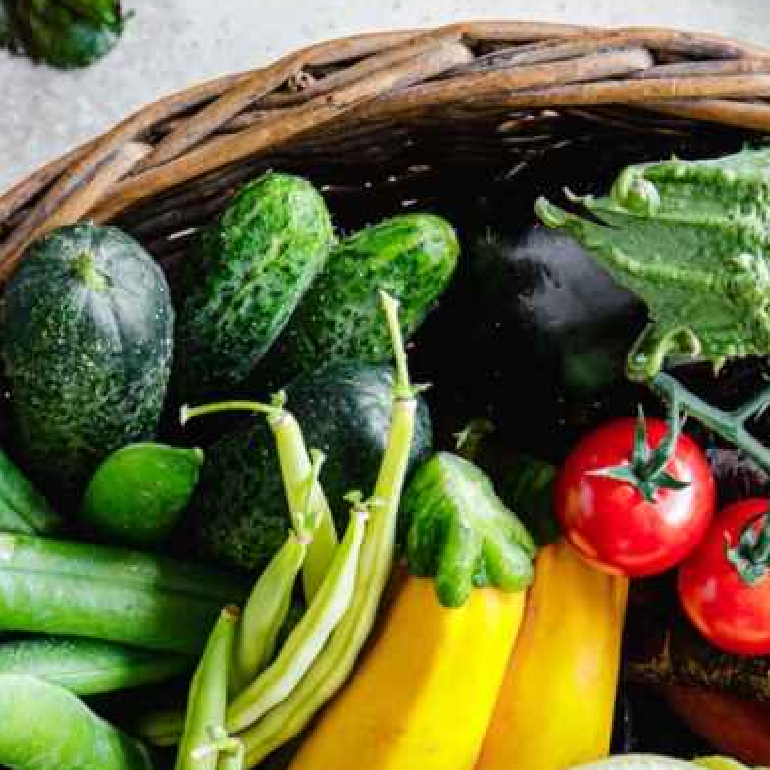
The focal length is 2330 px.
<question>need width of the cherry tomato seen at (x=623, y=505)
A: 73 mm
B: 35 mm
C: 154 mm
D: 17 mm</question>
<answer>B</answer>
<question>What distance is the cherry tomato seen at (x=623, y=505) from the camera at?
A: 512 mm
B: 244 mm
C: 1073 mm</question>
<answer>A</answer>
